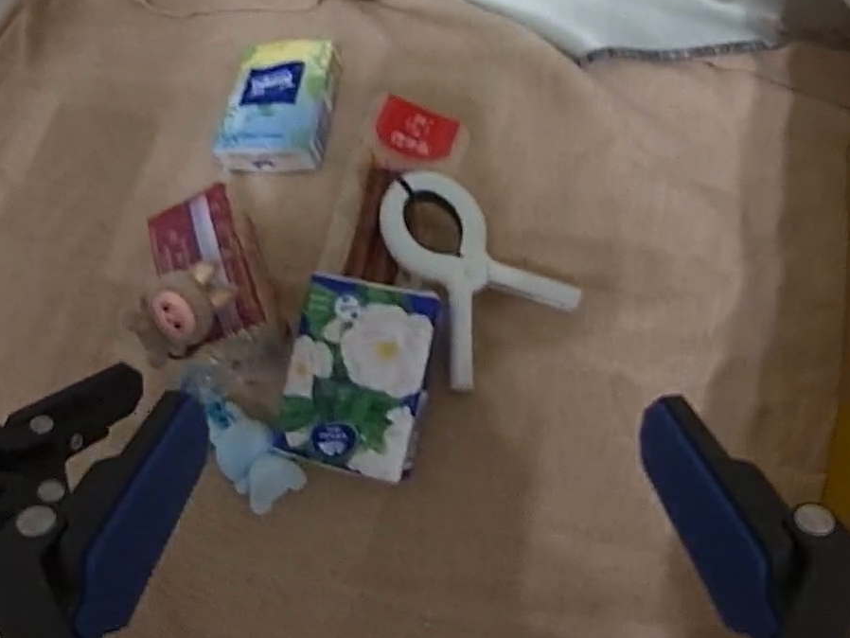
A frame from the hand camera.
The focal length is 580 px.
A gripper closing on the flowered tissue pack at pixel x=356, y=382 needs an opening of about 5.2 centimeters.
